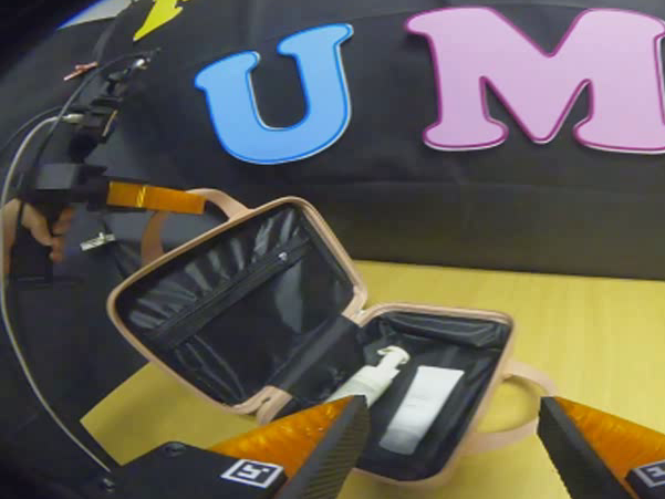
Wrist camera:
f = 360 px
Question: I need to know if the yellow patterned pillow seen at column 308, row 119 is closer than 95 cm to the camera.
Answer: Yellow patterned pillow not visible

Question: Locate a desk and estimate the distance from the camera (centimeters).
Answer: column 652, row 353, 31.0 cm

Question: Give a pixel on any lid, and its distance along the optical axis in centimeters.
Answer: column 238, row 291, 43.3 cm

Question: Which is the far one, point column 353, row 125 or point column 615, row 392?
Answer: Point column 353, row 125

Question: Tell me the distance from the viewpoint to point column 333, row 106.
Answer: 52.5 cm

